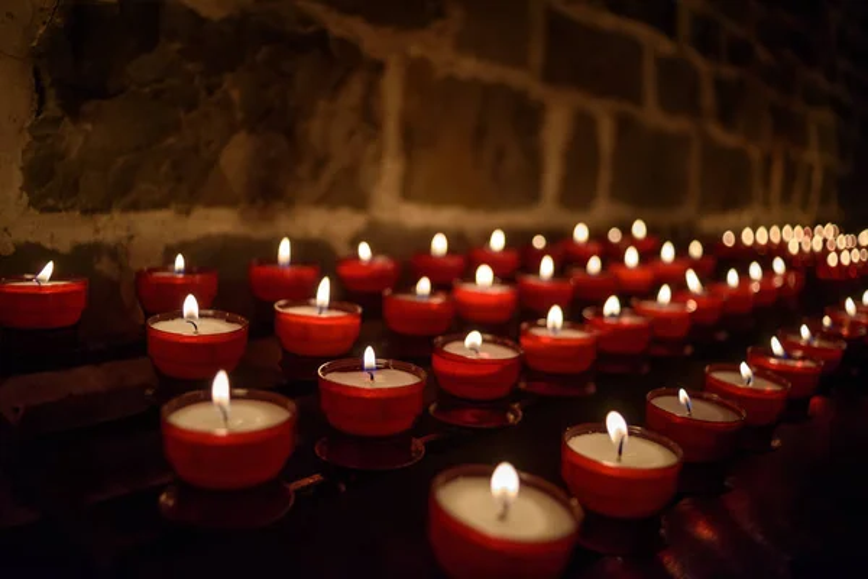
Which of point x=715, y=456 and the white wax at x=520, y=517 is the camera farther from? Format: JSON
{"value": "point x=715, y=456"}
how much farther is point x=106, y=67 compared to the candle at x=227, y=436
(Unit: cm) Format: JSON
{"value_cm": 21.1}
Under 43 centimetres from the camera, point x=45, y=71? Format: JSON
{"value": false}
What's the straight distance from the white wax at x=520, y=517 over to the candle at x=227, y=436 in cm? Format: JSON
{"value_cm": 13.6}
